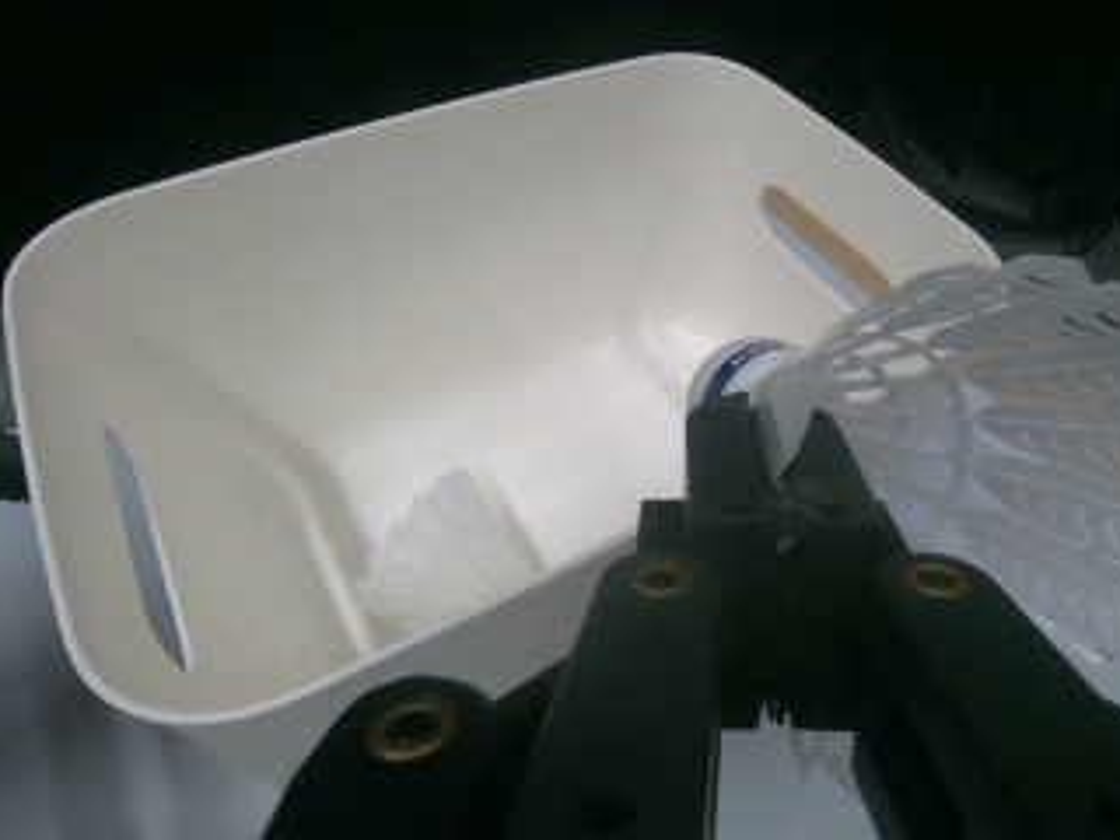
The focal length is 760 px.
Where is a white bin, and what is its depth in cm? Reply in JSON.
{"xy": [435, 292], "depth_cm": 32.0}
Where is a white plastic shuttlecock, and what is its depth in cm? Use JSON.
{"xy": [453, 558], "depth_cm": 30.9}
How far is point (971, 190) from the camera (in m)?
1.493
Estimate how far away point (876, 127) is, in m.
1.422
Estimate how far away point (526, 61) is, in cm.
119.9
